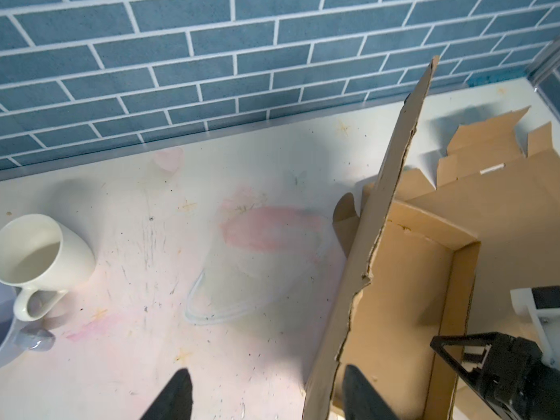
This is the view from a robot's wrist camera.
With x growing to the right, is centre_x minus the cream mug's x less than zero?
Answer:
No
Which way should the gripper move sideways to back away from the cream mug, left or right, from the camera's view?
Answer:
Right
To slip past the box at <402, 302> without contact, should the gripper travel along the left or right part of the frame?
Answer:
Left
